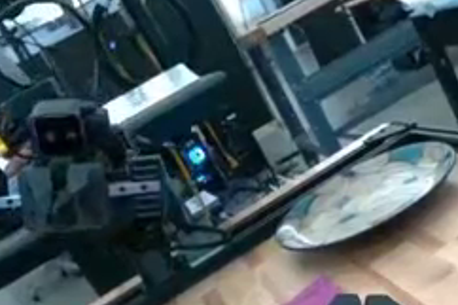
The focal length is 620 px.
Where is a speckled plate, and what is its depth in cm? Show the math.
Location: (385, 182)
Edge pixels: (277, 239), (453, 151)
Apparent size = √((453 - 277)² + (239 - 151)²) = 197 px
True size ≈ 21.6 cm
Distance = focal length · true size / apparent size = 620 · 21.6 / 197 = 68.0 cm
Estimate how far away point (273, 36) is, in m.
2.074
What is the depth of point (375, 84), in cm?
204.7
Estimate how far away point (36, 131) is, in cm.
56.6
